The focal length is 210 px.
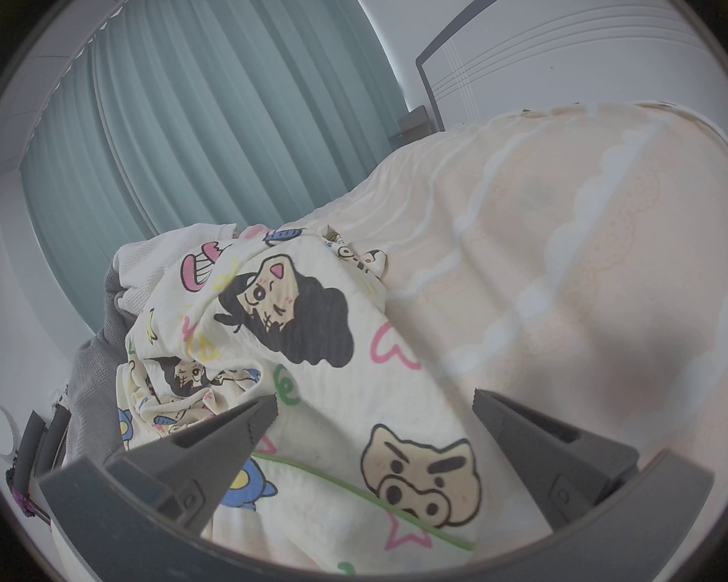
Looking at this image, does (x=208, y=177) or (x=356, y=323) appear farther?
(x=208, y=177)

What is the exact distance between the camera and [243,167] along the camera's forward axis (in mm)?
960

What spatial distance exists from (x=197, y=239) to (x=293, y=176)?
1052 mm

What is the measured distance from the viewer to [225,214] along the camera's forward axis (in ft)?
3.482

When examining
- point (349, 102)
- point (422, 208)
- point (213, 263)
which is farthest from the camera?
point (349, 102)

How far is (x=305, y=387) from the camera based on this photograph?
0.090 meters

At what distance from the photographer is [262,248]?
0.330ft

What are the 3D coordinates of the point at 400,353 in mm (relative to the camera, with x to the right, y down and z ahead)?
(14, 24, 78)

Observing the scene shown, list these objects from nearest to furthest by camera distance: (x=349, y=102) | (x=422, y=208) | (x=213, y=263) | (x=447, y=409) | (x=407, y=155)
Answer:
(x=447, y=409), (x=213, y=263), (x=422, y=208), (x=407, y=155), (x=349, y=102)

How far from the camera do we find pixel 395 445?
2.86 inches

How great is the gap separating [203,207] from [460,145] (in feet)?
4.511

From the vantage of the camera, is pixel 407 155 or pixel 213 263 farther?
pixel 407 155

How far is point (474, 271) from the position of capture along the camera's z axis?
0.132 meters

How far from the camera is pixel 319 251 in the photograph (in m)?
0.099

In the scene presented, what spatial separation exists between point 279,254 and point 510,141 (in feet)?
0.595

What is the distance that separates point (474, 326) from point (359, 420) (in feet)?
0.257

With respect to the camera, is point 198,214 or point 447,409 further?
point 198,214

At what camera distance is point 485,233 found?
12.5cm

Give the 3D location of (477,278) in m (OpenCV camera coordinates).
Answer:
(0.075, -0.008, 0.128)

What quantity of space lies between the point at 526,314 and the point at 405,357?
70 mm

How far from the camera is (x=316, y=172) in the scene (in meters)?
1.066

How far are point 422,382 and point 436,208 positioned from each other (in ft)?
0.561

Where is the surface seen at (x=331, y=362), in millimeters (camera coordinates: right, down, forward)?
(-14, 30, 86)
